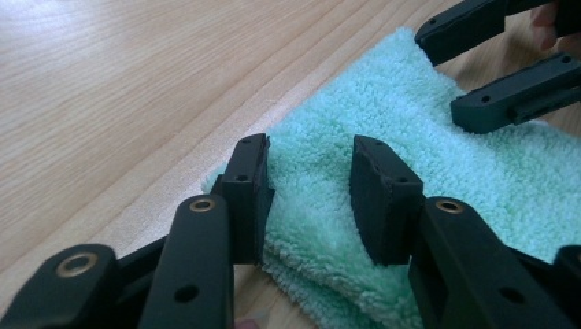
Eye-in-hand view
farther from lens, pixel (x=133, y=311) or pixel (x=129, y=161) - Pixel (x=129, y=161)
distance camera to pixel (x=510, y=30) - 0.194m
farther target (pixel (x=177, y=141), pixel (x=532, y=310)) - Pixel (x=177, y=141)
pixel (x=566, y=263)-to-pixel (x=266, y=71) depth gap - 0.090m
spatial distance pixel (x=129, y=161) to pixel (x=177, y=141) - 0.019m
